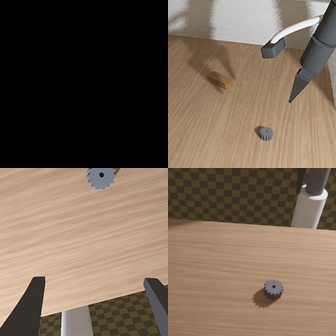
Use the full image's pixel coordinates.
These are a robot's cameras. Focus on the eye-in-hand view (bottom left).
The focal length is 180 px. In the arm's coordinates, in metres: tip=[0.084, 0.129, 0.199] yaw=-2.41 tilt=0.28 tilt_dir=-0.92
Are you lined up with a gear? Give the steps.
Gear: at (104, 173)
Going straight down, the gripper lands at: (77, 222)
Offset right in the image ≈ 0.037 m
Offset up in the image ≈ 0.073 m
Image right, in the arm's axes = (cos(yaw), sin(yaw)) = (cos(-2.41), sin(-2.41)) = (-0.744, -0.668)
Image up, in the arm's axes = (-sin(yaw), cos(yaw)) = (0.668, -0.744)
Move = offset right × image right + offset up × image up = 0.037 × (-0.744, -0.668) + 0.073 × (0.668, -0.744) = (0.021, -0.079) m
Target = tip + move = (0.084, 0.129) + (0.021, -0.079) = (0.105, 0.050) m
Length of the move = √(0.021² + (-0.079)²) = 0.082 m
Lined up (within 0.02 m)? 0.082 ≥ 0.02, so no
